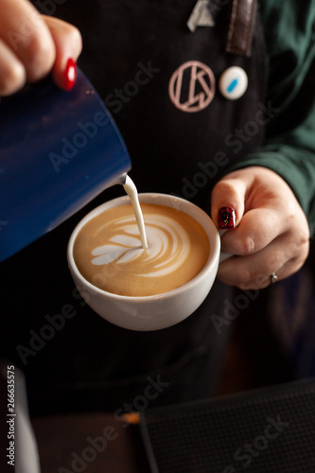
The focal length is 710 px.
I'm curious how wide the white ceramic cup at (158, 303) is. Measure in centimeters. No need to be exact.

9

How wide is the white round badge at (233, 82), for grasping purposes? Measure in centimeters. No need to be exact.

2

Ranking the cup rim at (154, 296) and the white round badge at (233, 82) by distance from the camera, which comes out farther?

white round badge

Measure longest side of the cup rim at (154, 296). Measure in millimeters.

99

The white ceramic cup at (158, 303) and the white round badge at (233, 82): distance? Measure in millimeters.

209

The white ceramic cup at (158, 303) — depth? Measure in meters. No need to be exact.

0.44

